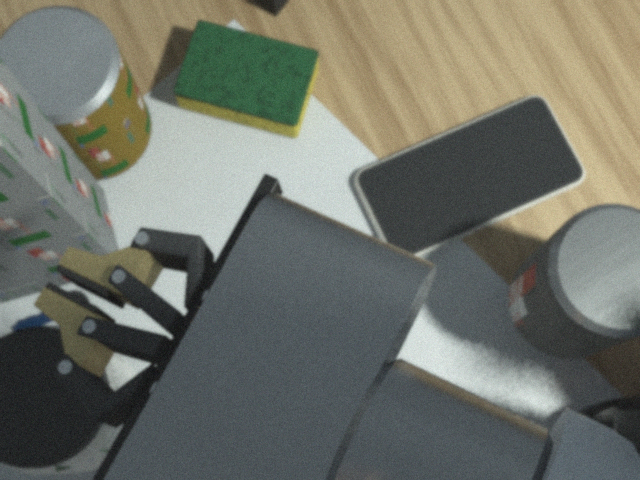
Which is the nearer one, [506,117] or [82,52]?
[82,52]

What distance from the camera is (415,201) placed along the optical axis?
58.8cm

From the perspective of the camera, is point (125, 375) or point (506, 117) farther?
point (506, 117)

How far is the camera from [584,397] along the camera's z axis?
56.6 centimetres

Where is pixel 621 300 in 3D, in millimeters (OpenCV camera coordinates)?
(160, 32, 469)

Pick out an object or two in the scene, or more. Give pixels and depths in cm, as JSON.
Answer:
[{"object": "sponge", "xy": [247, 78], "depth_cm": 58.7}, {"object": "jar", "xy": [47, 408], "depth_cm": 46.4}]

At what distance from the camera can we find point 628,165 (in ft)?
1.981

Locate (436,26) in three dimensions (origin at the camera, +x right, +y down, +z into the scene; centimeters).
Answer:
(8.3, -15.1, 62.8)

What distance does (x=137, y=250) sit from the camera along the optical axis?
302 mm

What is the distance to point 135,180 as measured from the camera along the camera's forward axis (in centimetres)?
59.9

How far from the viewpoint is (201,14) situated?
2.066 feet

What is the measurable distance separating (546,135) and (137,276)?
0.376m

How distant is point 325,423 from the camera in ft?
0.895

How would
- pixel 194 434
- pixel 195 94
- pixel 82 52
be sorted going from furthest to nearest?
pixel 195 94 > pixel 82 52 > pixel 194 434

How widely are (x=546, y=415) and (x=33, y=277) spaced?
0.332 m

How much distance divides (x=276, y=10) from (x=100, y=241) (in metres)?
0.214

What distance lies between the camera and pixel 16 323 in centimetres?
57.5

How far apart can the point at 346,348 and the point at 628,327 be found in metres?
0.242
